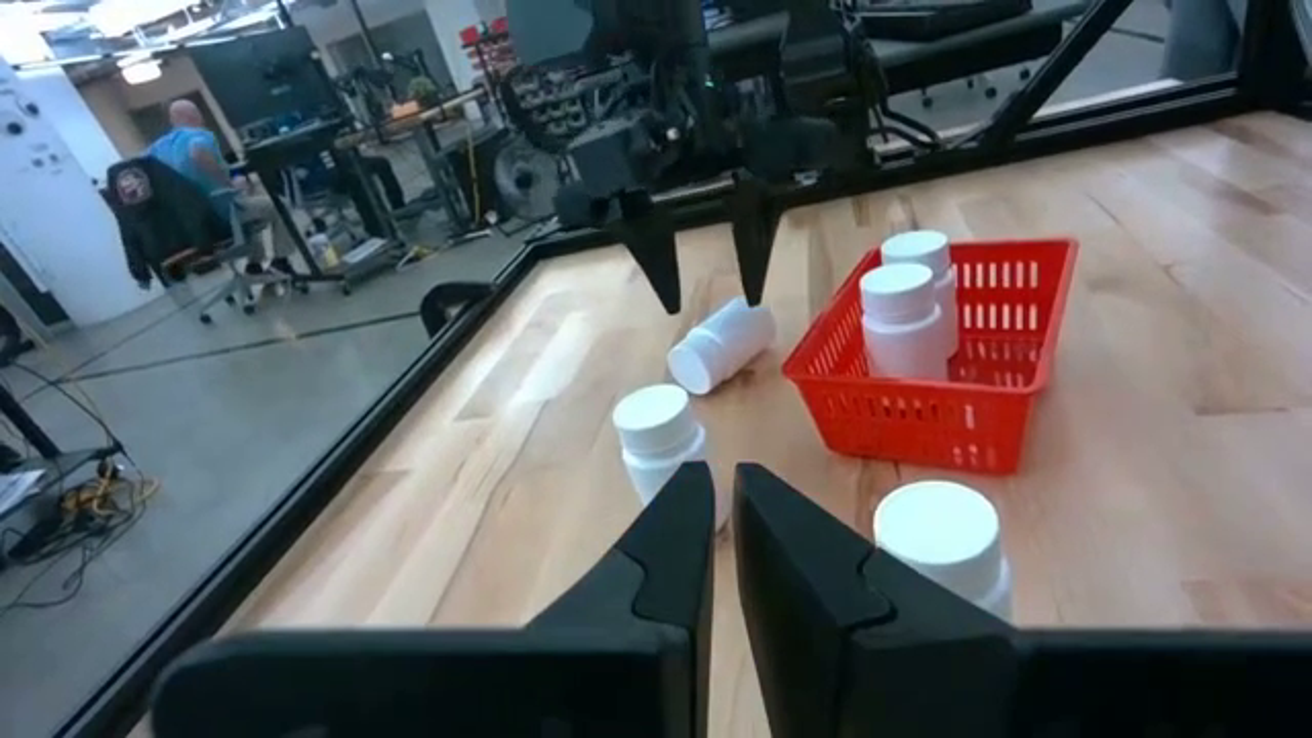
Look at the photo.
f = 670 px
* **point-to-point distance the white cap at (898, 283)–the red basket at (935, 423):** 3 in
